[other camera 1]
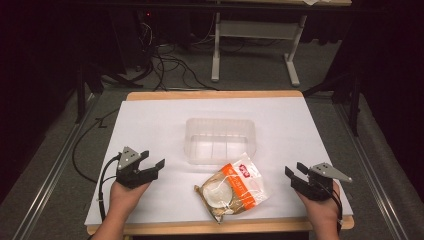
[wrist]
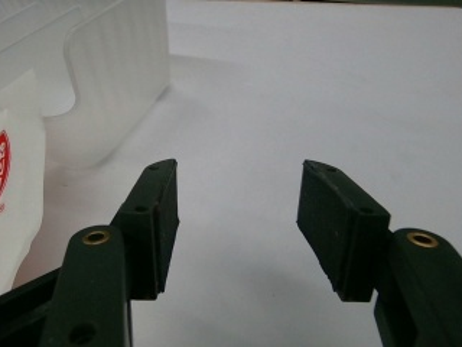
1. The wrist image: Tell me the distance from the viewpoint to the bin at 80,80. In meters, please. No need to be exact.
0.17 m
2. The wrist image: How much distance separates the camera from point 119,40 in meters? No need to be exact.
0.19 m
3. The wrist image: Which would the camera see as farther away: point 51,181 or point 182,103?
point 182,103
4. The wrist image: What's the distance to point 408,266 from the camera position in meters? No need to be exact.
0.06 m
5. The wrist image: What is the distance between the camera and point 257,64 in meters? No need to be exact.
0.30 m
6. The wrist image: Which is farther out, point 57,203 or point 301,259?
point 57,203
